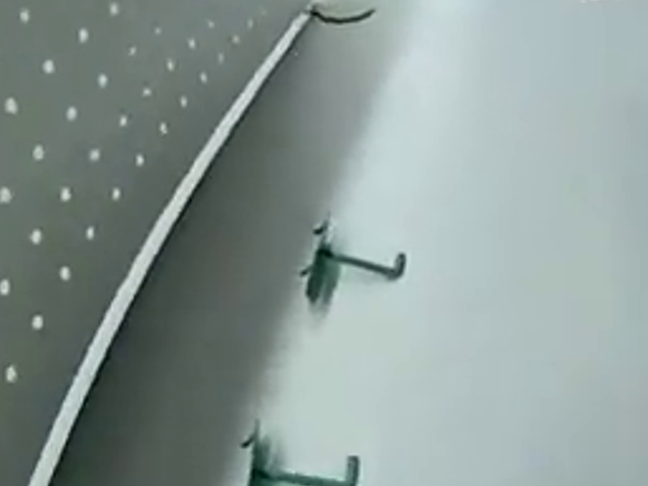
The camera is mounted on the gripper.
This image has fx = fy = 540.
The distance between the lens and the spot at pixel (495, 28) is 41.6 cm.
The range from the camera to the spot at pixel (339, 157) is 32.0 cm.
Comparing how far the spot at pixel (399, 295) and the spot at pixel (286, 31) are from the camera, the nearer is the spot at pixel (399, 295).
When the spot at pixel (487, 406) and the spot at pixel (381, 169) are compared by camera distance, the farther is the spot at pixel (381, 169).
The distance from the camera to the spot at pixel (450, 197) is 28.5 cm.
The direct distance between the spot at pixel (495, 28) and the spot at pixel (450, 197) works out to 22.2 cm.
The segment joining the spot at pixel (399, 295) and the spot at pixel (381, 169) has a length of 9.0 cm.
